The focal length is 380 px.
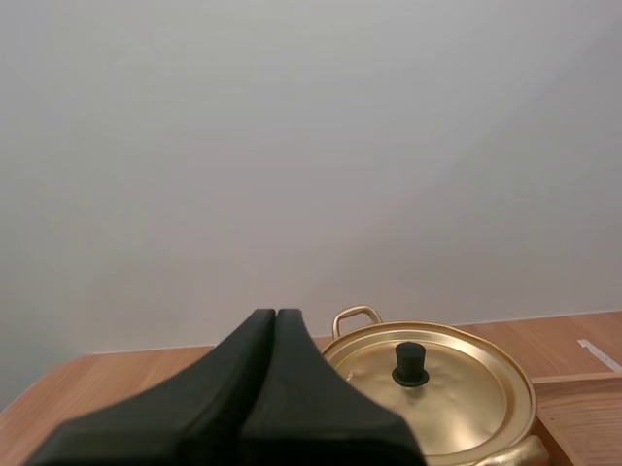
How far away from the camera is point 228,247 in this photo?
47.5 cm

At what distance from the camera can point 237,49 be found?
0.410 meters

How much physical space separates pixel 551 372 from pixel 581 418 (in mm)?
78

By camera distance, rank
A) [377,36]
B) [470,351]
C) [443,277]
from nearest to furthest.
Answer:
1. [470,351]
2. [377,36]
3. [443,277]

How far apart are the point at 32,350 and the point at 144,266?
8.36 inches

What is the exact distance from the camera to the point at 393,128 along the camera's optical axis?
43.5cm

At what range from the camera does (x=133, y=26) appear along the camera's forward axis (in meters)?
0.402

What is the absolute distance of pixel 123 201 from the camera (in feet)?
1.499

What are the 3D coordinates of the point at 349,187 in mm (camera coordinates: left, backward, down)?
(-38, -455, -53)

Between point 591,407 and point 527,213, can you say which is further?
point 527,213

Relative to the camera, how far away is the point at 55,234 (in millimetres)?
468

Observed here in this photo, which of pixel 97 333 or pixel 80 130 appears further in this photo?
pixel 97 333

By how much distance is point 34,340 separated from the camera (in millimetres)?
511

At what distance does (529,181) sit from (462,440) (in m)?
0.334

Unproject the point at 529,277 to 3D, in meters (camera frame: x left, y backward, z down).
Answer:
(-0.275, -0.488, 0.059)

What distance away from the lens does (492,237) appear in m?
0.473

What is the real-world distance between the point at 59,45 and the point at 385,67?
35.6 centimetres

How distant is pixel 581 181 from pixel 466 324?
0.748ft

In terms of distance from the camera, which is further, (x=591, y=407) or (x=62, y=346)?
(x=62, y=346)

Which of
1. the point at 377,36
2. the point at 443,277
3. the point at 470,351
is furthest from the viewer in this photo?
the point at 443,277

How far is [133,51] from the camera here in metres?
0.409

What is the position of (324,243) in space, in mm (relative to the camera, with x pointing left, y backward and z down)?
(-8, -474, 14)

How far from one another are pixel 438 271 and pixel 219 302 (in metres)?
0.288
